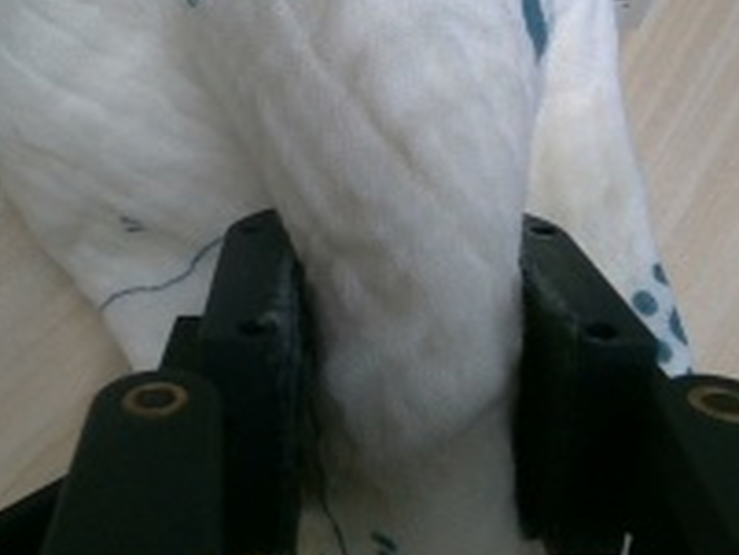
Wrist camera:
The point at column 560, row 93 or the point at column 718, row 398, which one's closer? point at column 718, row 398
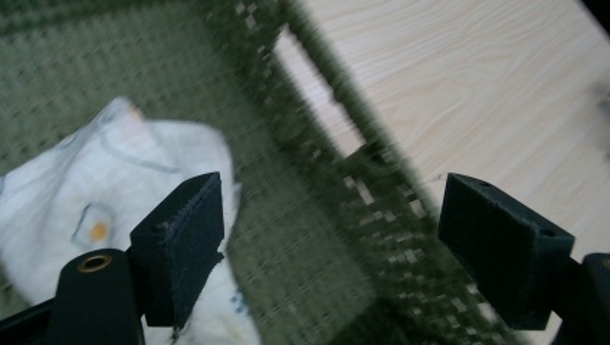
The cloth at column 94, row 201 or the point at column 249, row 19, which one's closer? cloth at column 94, row 201
